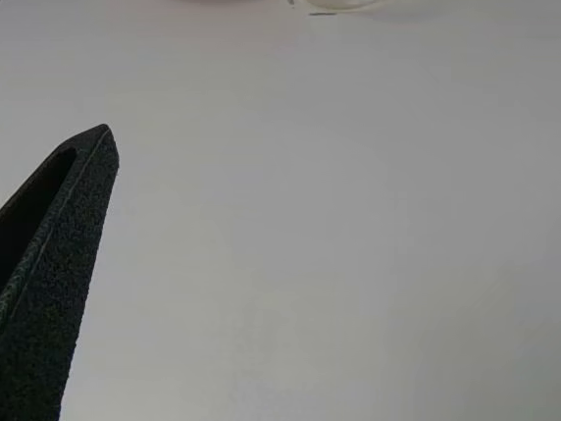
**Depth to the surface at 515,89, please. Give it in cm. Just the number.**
38.1

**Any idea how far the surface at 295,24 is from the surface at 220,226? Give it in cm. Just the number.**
20.0

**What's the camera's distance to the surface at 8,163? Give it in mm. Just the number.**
381

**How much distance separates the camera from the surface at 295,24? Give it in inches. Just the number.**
18.1

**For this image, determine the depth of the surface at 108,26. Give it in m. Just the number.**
0.486

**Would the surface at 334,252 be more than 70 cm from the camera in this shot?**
nope

